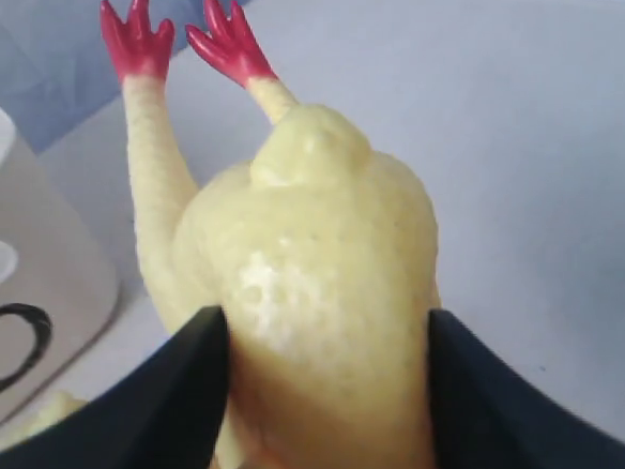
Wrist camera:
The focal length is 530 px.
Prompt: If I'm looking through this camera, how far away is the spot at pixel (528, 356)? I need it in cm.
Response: 30.9 cm

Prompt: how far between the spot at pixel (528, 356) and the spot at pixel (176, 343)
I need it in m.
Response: 0.262 m

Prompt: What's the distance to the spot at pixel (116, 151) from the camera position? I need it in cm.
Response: 55.4 cm

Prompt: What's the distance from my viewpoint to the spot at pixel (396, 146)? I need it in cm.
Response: 45.3 cm

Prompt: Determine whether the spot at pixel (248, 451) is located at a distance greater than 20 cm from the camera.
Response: no

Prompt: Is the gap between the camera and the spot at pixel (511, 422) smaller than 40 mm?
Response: no

